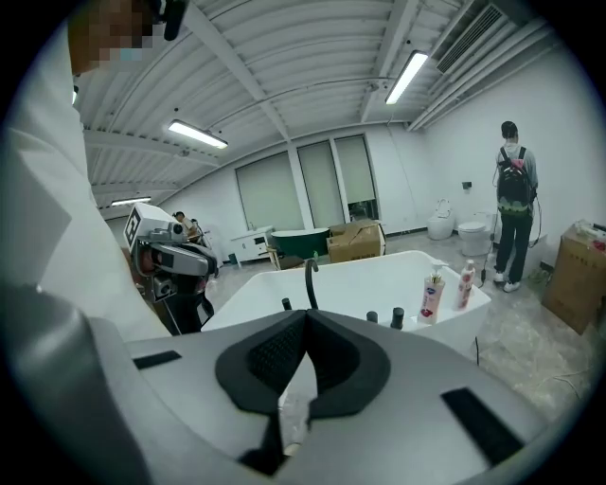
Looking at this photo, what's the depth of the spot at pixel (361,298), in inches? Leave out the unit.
42.1
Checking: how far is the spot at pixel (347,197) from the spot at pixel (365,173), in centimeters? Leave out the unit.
67.8
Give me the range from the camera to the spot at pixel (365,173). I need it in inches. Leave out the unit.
116.2
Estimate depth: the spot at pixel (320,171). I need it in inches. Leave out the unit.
121.7
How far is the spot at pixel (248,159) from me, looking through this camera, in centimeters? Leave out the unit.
308.1
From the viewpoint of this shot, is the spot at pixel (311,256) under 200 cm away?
no
